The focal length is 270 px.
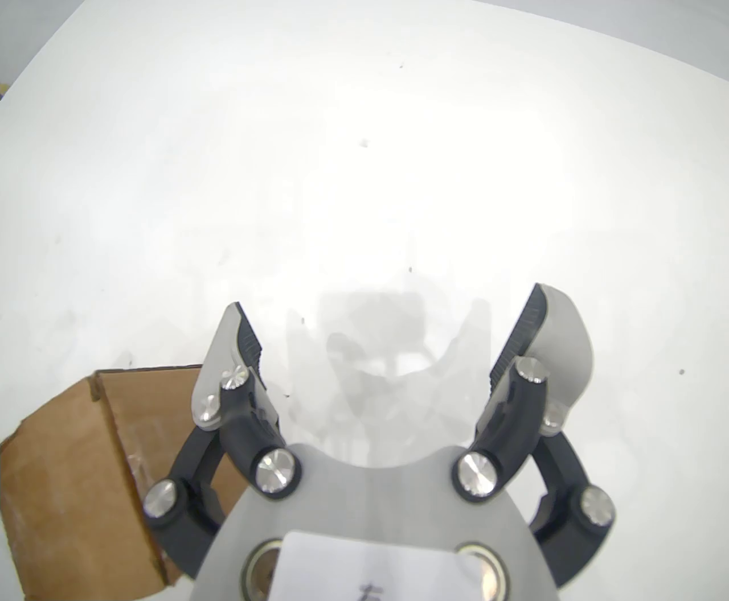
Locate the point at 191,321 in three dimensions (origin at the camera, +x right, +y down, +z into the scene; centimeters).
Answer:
(-12.6, 2.5, 18.5)

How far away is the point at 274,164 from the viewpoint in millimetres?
210

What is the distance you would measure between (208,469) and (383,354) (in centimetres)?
10.9

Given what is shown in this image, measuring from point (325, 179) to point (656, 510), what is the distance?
11.21 inches

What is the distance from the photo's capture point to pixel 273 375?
6.71 inches

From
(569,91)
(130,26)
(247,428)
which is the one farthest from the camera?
(130,26)

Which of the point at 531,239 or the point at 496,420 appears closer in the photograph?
the point at 496,420

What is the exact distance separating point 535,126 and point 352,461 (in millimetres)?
257

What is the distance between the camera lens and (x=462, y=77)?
21.3 centimetres

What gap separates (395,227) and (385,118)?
9.3cm

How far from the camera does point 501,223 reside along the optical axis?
0.180 meters

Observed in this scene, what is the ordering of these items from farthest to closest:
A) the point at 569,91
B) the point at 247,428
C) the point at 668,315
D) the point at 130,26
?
the point at 130,26 > the point at 569,91 > the point at 668,315 > the point at 247,428

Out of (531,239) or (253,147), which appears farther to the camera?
(253,147)

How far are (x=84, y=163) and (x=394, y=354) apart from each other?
13.22 inches

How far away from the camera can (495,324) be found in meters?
0.165

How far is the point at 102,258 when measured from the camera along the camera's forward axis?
0.677 ft

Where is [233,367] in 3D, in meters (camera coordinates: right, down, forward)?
(-0.043, 0.026, 0.084)

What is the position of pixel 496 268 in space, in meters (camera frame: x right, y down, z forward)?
(0.079, -0.011, 0.173)

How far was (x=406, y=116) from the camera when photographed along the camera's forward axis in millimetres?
209

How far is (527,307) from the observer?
0.089m

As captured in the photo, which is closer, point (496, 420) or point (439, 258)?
point (496, 420)

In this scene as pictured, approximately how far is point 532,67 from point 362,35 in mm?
146

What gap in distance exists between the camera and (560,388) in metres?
0.074
